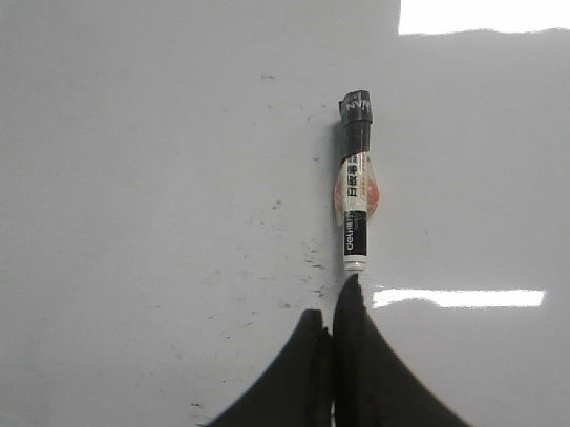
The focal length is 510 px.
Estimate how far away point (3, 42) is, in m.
0.364
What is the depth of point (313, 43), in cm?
36.4
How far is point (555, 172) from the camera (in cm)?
34.6
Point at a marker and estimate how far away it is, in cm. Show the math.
Pixel: (355, 183)
Edges: (356, 91), (356, 271)
Size in the image = 271 − 91 = 180 px
Physical size ≈ 11.5 cm
Depth = focal length × physical size ÷ size in the image = 510 × 11.5 ÷ 180 = 32.6 cm
